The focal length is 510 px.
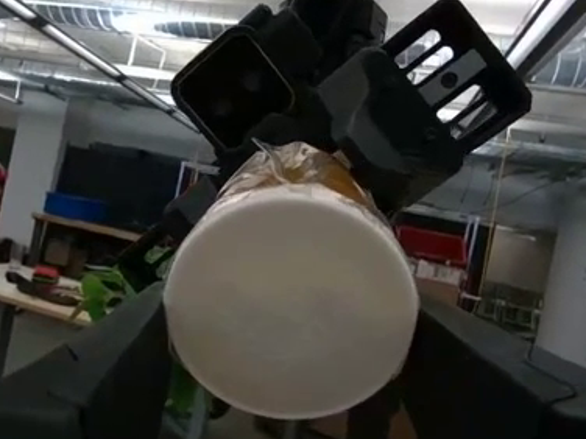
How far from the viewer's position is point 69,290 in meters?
2.585

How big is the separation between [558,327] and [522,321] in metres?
0.344

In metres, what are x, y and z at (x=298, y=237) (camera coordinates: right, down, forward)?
(0.001, 0.003, 0.095)

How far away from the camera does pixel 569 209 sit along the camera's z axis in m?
5.503

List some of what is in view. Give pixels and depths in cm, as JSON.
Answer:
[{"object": "white cap", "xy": [208, 358], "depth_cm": 10.1}]

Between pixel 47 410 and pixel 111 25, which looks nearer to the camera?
pixel 47 410

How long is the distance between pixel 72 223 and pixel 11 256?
1.914m

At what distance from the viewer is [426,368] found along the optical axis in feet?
0.296

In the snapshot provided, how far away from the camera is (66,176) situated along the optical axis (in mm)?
5063

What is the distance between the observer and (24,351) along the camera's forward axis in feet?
11.402

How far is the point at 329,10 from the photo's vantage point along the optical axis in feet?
0.838

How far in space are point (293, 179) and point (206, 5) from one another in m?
4.273

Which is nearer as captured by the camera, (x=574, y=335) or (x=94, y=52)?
(x=94, y=52)

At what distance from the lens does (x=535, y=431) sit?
0.065 m

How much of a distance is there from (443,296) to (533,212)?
2.987m

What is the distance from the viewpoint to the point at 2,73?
502.8 cm

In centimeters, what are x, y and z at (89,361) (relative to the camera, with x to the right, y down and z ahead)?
(-2.8, 1.9, 6.6)

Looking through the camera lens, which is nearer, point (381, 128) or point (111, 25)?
point (381, 128)
